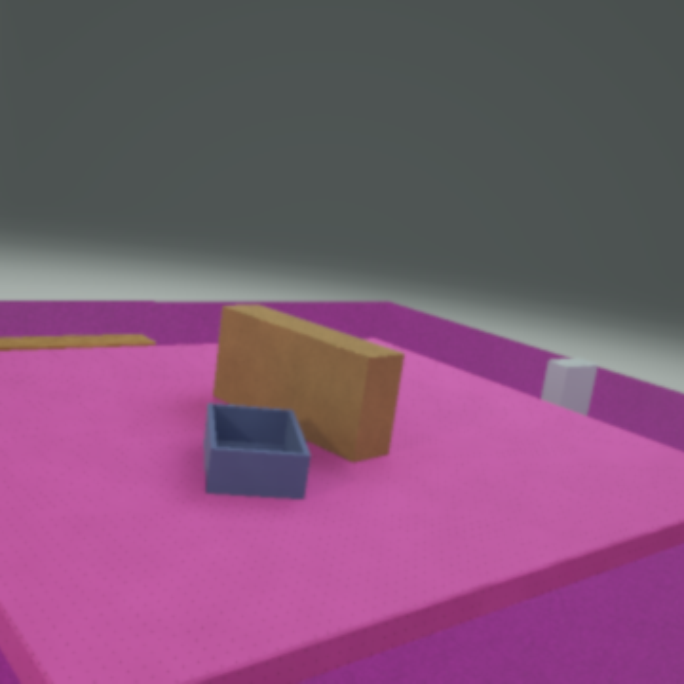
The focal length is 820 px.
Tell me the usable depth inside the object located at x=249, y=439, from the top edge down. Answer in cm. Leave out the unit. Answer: 3.9
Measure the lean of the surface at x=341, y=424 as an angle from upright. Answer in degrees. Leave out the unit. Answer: 0
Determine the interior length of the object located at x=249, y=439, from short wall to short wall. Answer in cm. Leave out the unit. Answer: 12.7
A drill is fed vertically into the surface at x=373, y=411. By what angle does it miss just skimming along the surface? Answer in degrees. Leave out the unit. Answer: 0
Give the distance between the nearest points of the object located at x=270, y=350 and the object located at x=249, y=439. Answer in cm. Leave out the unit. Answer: 3.6
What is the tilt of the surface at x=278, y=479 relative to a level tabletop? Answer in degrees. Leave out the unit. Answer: 90
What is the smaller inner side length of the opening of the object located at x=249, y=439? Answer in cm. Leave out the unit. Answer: 8.2
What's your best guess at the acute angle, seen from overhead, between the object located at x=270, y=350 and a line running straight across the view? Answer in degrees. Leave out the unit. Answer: 44
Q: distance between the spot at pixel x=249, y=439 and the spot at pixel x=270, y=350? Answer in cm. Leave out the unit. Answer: 12.7
